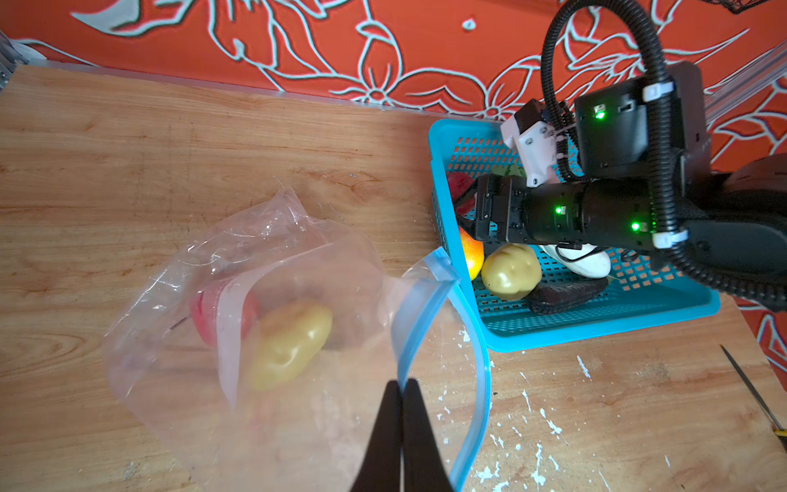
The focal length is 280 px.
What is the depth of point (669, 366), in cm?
41.5
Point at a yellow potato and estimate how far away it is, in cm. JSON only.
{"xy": [293, 345], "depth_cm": 25.5}
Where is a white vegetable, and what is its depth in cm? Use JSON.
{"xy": [583, 261], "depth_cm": 39.6}
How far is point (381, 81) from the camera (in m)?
0.47
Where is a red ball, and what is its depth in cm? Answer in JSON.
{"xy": [208, 315], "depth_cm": 25.5}
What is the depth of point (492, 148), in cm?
39.5
